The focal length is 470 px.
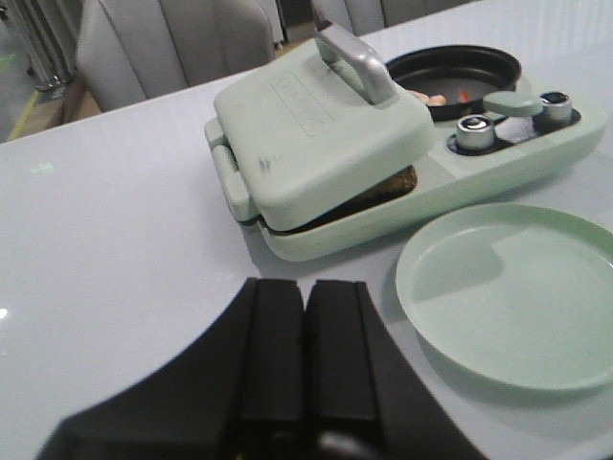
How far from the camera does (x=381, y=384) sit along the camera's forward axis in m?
0.078

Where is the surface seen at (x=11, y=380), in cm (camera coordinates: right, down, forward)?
(-24.9, 14.5, 39.8)

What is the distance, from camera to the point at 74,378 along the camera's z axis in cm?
38.9

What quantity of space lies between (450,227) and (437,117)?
0.130 meters

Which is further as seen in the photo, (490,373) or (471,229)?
(471,229)

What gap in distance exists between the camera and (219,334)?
88 mm

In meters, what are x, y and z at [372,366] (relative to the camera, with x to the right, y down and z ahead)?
(0.011, 0.028, 0.083)

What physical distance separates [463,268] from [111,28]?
1128 mm

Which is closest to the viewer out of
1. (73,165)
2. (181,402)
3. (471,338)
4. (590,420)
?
(181,402)

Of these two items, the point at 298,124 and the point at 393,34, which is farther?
the point at 393,34

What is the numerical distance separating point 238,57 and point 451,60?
779 millimetres

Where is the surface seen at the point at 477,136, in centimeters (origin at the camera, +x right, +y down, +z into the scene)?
(15.5, -6.6, 42.9)

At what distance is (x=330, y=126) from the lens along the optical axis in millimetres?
413

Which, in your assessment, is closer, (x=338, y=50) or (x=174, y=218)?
(x=338, y=50)

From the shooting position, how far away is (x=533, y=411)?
30.1 centimetres

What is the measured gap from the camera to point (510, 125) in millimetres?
460

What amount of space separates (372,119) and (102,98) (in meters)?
0.992

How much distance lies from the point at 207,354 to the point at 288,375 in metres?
0.015

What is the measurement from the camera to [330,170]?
1.240 ft

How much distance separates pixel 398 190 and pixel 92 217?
0.389 m

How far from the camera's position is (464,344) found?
0.342 m

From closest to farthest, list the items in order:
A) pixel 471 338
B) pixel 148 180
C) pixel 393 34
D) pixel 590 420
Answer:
pixel 590 420, pixel 471 338, pixel 148 180, pixel 393 34

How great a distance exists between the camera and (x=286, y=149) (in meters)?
0.417
